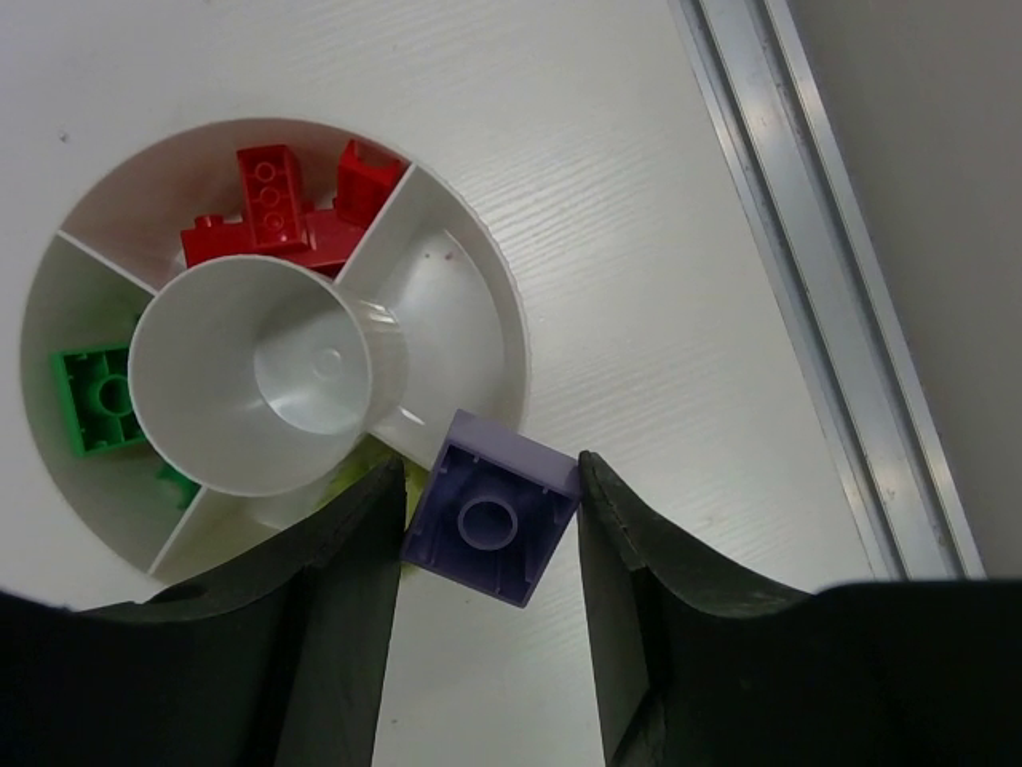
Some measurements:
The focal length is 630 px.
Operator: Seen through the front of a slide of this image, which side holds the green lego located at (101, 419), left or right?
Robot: Left.
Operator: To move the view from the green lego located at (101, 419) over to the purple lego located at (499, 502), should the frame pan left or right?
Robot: Right.
